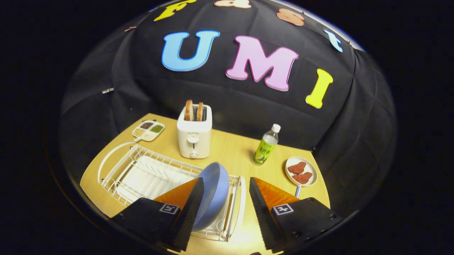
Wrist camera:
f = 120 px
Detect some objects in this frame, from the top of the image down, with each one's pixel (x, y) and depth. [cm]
pink letter M: [250, 49]; 42.5 cm
bread slice: [189, 113]; 39.7 cm
white divided spice tray: [148, 130]; 49.8 cm
white plate: [148, 135]; 46.8 cm
white toaster: [194, 137]; 36.3 cm
green labeled plastic bottle: [269, 140]; 39.1 cm
white plate: [292, 160]; 50.5 cm
red meat piece: [298, 169]; 45.2 cm
red meat piece: [303, 179]; 40.0 cm

